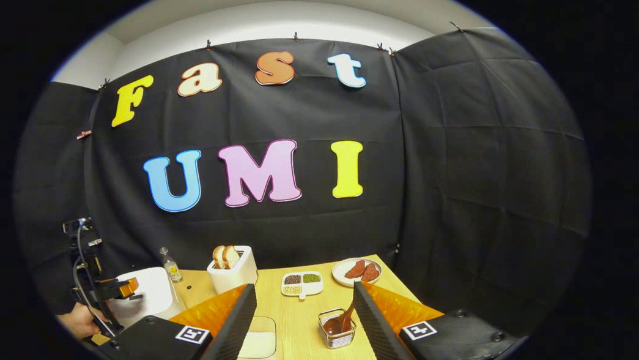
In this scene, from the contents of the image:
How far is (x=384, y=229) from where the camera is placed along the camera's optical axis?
0.996 metres

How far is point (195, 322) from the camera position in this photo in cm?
6.1

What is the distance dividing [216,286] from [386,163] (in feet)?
3.221

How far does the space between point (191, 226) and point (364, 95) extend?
114.8 cm

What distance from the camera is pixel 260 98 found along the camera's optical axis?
0.822 meters

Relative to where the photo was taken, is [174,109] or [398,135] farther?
[398,135]

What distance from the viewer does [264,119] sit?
2.730 ft

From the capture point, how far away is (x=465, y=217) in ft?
2.254

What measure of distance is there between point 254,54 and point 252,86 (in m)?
0.246

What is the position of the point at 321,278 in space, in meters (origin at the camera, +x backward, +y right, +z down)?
(-0.654, 0.016, 0.420)

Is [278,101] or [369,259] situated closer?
[369,259]

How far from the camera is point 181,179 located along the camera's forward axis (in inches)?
29.57

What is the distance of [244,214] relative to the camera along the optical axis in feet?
2.725

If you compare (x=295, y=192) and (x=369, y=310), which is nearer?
(x=369, y=310)

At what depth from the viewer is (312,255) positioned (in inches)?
35.78

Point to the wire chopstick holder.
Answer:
(337, 339)

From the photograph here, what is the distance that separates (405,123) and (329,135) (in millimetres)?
465

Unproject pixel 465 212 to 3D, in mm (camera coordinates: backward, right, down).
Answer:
(-687, 659, 139)

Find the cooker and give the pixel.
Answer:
[147,292]
